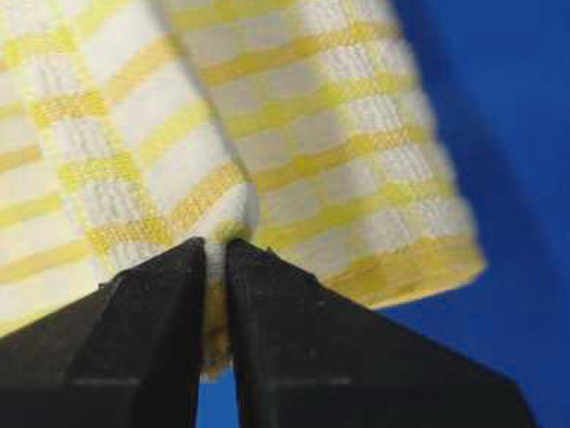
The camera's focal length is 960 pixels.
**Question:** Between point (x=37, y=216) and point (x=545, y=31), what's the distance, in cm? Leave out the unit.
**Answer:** 13

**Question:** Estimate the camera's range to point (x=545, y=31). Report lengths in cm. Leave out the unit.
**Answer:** 24

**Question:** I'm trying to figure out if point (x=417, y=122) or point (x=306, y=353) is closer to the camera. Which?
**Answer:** point (x=306, y=353)

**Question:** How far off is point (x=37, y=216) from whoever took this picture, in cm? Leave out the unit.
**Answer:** 22

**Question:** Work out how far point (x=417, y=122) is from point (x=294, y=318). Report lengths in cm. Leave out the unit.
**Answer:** 13

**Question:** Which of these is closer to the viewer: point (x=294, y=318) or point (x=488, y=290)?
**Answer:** point (x=294, y=318)

